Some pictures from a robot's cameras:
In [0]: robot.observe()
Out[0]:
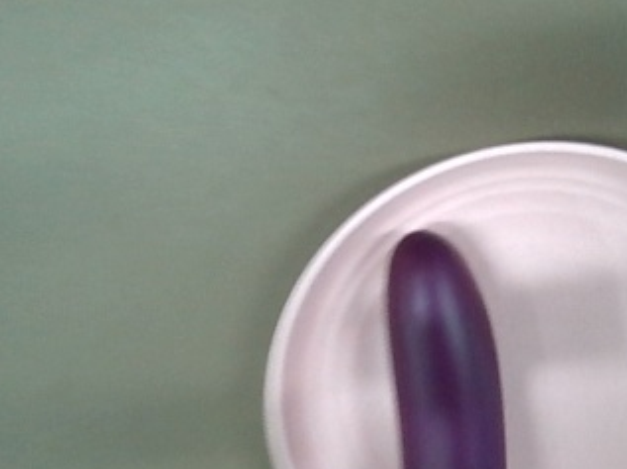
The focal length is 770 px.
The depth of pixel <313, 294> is 0.278 m.
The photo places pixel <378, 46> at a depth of 0.277 m.
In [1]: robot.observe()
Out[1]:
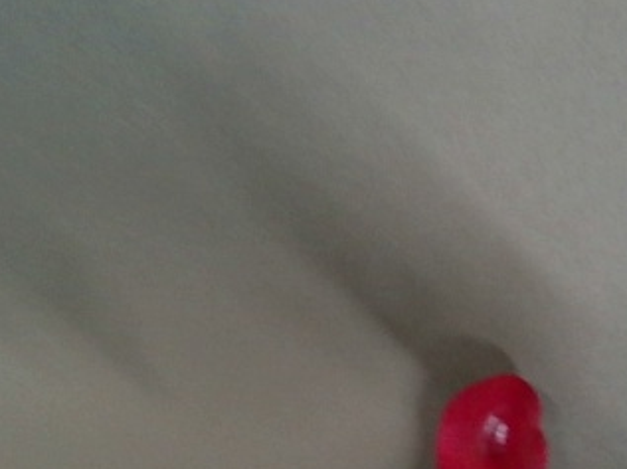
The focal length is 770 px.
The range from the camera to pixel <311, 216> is 0.205 m.
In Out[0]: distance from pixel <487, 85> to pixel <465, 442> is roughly 0.125 m
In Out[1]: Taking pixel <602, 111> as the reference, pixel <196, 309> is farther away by 0.038 m.
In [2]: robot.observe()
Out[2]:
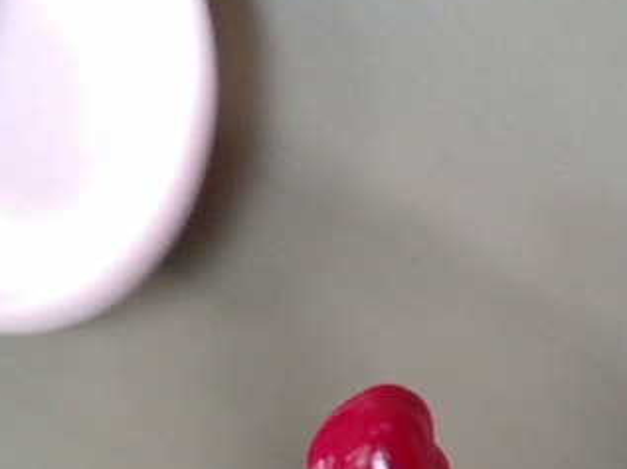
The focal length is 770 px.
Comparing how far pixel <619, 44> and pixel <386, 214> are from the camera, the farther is pixel <386, 214>.
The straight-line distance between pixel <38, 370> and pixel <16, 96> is 0.109 m.
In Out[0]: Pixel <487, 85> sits 0.273 m from the camera.
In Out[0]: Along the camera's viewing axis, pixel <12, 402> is 0.329 m out.
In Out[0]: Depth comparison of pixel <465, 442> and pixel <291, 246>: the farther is pixel <291, 246>.
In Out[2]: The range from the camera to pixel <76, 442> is 0.328 m.
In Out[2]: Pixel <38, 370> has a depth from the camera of 0.327 m.
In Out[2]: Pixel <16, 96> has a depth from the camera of 0.293 m.
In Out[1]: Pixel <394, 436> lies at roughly 0.208 m from the camera.
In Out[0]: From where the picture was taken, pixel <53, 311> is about 0.317 m away.
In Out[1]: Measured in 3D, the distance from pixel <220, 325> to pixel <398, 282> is 0.052 m.
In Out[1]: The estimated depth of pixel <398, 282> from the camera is 0.201 m.
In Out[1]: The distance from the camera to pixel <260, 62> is 0.203 m.
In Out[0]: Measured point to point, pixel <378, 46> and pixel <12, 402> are 0.205 m apart.
